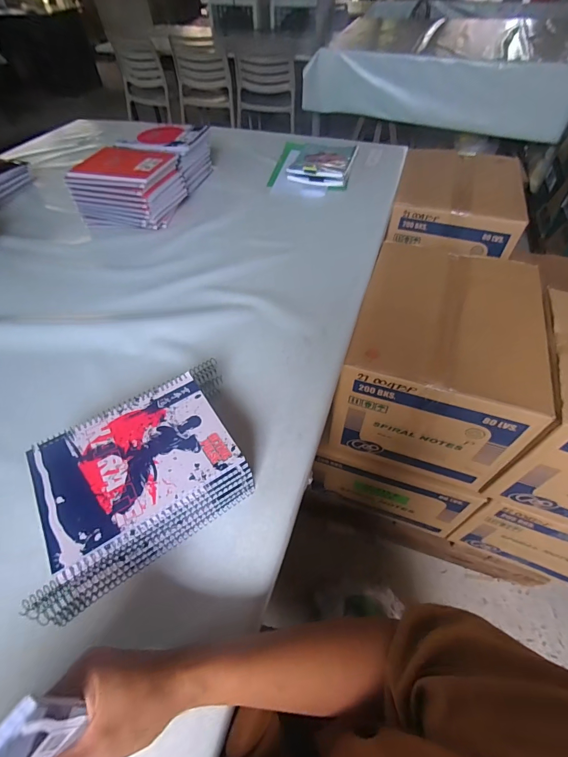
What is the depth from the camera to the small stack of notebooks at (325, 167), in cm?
99.4
